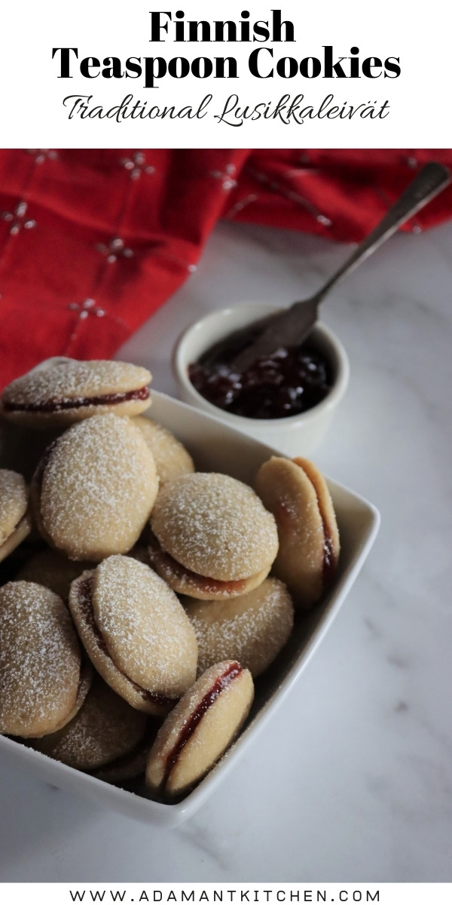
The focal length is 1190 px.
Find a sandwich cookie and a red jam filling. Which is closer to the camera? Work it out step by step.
Sandwich cookie: at (135, 633), depth ≈ 38.1 cm
Red jam filling: at (262, 378), depth ≈ 50.7 cm
Compare the depths: 38.1 < 50.7
Closer to the camera: sandwich cookie
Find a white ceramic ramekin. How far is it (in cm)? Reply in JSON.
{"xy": [272, 429], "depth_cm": 48.5}
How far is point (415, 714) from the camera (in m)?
0.443
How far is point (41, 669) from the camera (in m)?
0.378
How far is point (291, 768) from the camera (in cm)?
42.4
